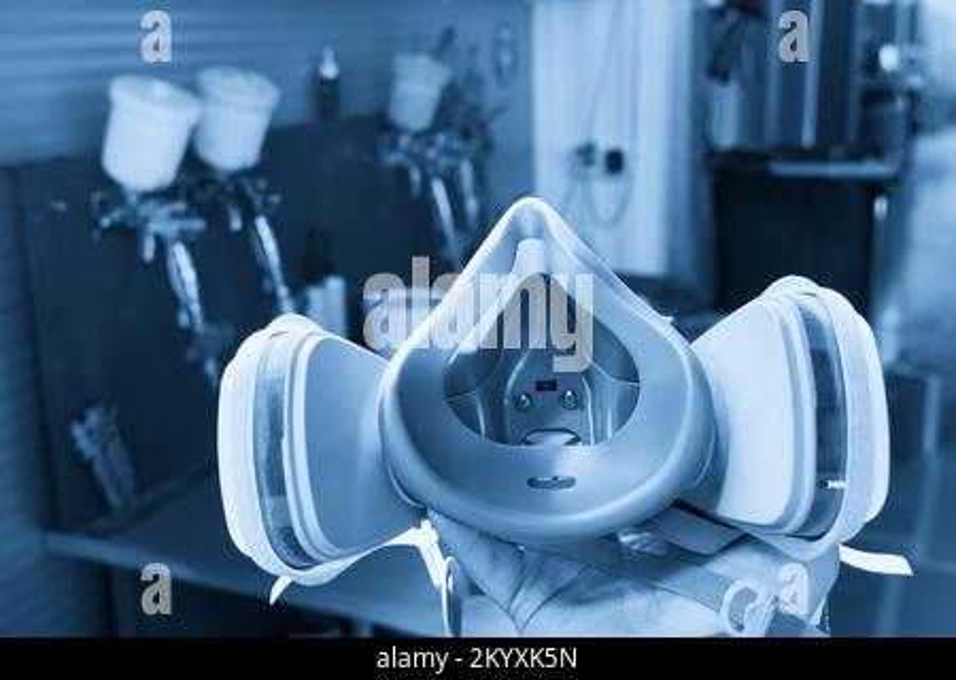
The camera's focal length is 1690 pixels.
**closer one? the spray gun paint cup @ (147, 132) / the surface at (872, 253)**
the spray gun paint cup @ (147, 132)

**closer one? the spray gun @ (177, 260) / the surface at (396, 9)**
the spray gun @ (177, 260)

**closer one? the surface at (527, 389) / the surface at (139, 451)**
the surface at (527, 389)

**How far apart, point to point, are the spray gun @ (177, 260) and the spray gun paint cup @ (147, 132)? Round it. Spell it out.**
thirteen centimetres

